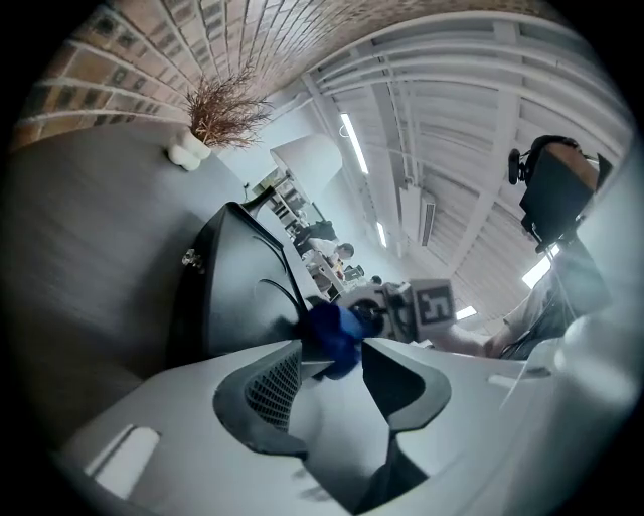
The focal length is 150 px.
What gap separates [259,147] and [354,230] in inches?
129.86

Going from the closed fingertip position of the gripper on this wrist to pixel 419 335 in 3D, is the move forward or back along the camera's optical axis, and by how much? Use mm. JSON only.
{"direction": "forward", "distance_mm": 62}

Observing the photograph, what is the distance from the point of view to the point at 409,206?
266.1cm

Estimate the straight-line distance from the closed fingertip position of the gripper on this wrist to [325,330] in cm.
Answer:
6.9

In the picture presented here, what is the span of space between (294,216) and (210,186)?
128.14 inches

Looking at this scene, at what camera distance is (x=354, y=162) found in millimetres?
3170

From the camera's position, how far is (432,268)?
3.723m

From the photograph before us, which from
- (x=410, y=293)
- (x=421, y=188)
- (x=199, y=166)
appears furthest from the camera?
(x=421, y=188)

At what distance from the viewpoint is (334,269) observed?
1.785 m

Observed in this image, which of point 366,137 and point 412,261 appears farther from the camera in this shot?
point 412,261

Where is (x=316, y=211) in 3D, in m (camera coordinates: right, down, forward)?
(-0.224, -1.270, 3.872)

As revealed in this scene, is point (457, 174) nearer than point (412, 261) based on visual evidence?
Yes

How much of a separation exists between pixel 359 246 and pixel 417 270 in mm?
1917

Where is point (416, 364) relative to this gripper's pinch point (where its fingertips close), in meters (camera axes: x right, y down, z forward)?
(0.039, 0.001, -0.047)

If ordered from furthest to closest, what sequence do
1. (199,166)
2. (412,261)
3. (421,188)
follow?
1. (412,261)
2. (421,188)
3. (199,166)

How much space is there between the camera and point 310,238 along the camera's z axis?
2.284m

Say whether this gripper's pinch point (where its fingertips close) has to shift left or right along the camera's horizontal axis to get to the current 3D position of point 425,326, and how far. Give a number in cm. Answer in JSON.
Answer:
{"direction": "right", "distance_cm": 12.6}

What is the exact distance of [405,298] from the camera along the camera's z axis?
0.650 ft

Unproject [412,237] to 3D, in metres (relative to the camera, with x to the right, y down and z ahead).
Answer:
(2.069, -0.527, 3.306)

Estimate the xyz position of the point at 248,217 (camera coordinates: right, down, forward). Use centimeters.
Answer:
(-13.1, -7.2, 23.7)

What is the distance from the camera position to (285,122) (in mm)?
2462

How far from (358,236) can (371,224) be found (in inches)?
22.12

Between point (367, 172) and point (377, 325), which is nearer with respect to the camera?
point (377, 325)

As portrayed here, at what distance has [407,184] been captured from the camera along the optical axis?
2.454 m

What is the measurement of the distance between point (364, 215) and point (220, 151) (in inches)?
155.13

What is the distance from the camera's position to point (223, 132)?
25.1 centimetres

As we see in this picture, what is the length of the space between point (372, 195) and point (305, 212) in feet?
5.988
